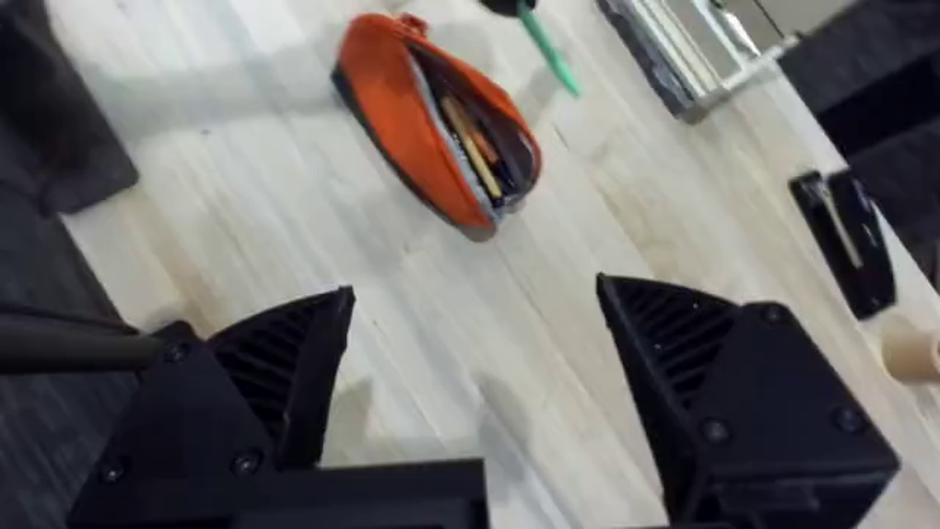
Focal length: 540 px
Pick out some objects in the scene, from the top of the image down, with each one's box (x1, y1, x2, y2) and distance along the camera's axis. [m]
- orange pencil case: [332, 15, 542, 228]; 0.509 m
- yellow pencil: [441, 96, 502, 198]; 0.510 m
- black stapler: [790, 170, 896, 319]; 0.635 m

